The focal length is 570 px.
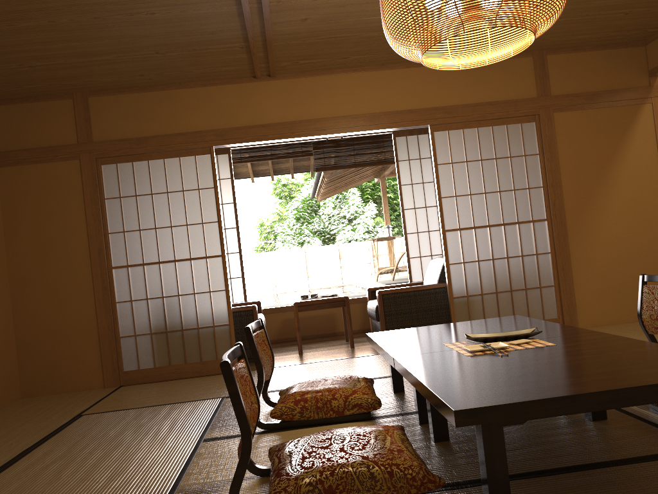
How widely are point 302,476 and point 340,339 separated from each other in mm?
4364

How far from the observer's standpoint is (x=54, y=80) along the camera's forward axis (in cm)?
449

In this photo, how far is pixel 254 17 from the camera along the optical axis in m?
3.77

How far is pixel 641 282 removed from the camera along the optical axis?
3.46 meters

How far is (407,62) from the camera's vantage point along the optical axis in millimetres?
4994

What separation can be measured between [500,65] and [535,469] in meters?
3.96

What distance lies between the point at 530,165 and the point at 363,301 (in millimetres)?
3843

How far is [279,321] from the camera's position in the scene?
21.5ft

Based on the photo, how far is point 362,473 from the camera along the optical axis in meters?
1.84

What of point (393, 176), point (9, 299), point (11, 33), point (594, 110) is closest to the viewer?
point (11, 33)

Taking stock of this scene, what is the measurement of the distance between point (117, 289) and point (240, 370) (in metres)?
6.72

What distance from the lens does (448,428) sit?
2468 mm

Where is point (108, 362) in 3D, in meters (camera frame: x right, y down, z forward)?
(-1.85, 0.87, 4.78)

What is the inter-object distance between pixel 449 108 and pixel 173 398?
3302mm

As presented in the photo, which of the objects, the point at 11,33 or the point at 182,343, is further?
the point at 182,343

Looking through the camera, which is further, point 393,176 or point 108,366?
point 393,176

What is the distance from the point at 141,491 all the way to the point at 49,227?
10.5 ft

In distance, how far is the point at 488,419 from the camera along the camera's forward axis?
1650 millimetres

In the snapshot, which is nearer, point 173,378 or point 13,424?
point 13,424

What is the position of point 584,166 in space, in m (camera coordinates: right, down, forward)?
(2.28, -0.82, 5.08)

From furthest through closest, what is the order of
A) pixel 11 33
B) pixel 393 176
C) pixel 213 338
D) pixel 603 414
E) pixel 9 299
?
pixel 393 176
pixel 213 338
pixel 9 299
pixel 11 33
pixel 603 414

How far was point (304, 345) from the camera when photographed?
602cm

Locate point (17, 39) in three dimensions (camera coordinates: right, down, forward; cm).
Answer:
(-203, -142, 371)
